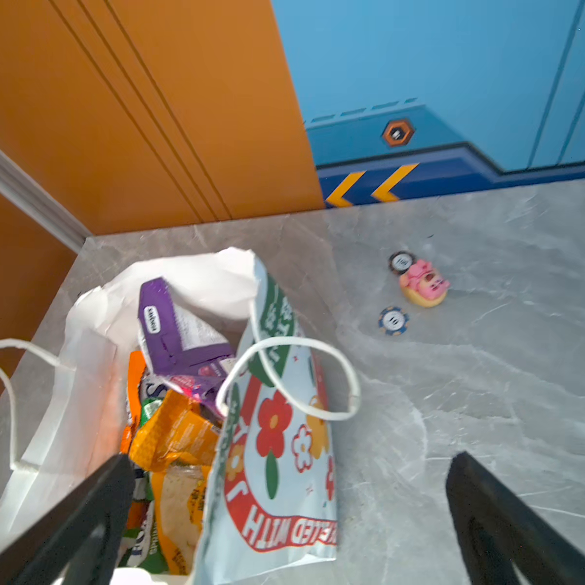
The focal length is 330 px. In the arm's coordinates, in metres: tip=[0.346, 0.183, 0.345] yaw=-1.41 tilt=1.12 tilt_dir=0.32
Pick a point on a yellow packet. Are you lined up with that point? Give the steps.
Yellow packet: pixel (178, 437)
Going straight down, the gripper lands at: (380, 518)
Gap right in the picture ≈ -0.133 m
Gap up in the picture ≈ 0.046 m
Picture right, in the arm's axes = (cos(yaw), sin(yaw)) = (cos(-1.41), sin(-1.41)) = (0.160, -0.987)
Picture up, in the arm's axes = (-sin(yaw), cos(yaw)) = (0.987, 0.160)
Move = gap right * picture right + gap up * picture up = -0.133 * (0.160, -0.987) + 0.046 * (0.987, 0.160) = (0.024, 0.139) m
Target = tip + move = (0.346, 0.183) + (0.024, 0.139) = (0.370, 0.322) m
Distance to move = sqrt(0.024^2 + 0.139^2) = 0.141 m
Lined up (within 0.02 m)? 0.141 >= 0.02, so no
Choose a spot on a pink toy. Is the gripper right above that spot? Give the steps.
Pink toy: pixel (424, 287)
Going straight down, the gripper lands at: (380, 518)
Gap right in the picture ≈ 0.100 m
Gap up in the picture ≈ 0.234 m
Picture right, in the arm's axes = (cos(yaw), sin(yaw)) = (cos(-1.41), sin(-1.41)) = (0.160, -0.987)
Picture up, in the arm's axes = (-sin(yaw), cos(yaw)) = (0.987, 0.160)
Move = gap right * picture right + gap up * picture up = 0.100 * (0.160, -0.987) + 0.234 * (0.987, 0.160) = (0.247, -0.061) m
Target = tip + move = (0.346, 0.183) + (0.247, -0.061) = (0.593, 0.122) m
Distance to move = sqrt(0.247^2 + (-0.061)^2) = 0.254 m
Lined up (within 0.02 m)? 0.254 >= 0.02, so no
